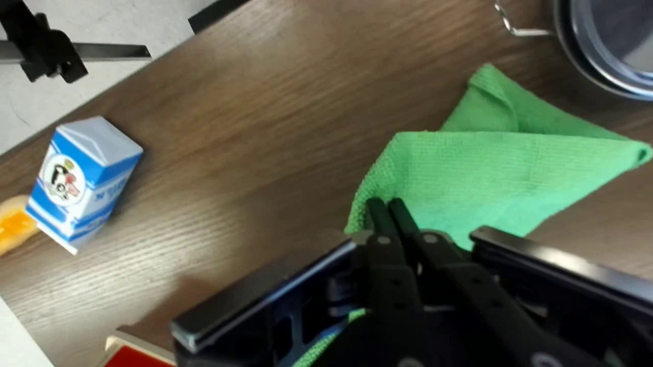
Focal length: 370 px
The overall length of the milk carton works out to 3.7 inches.
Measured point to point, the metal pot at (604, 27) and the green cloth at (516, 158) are 3.0 inches apart.
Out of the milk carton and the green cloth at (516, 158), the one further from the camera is the milk carton.
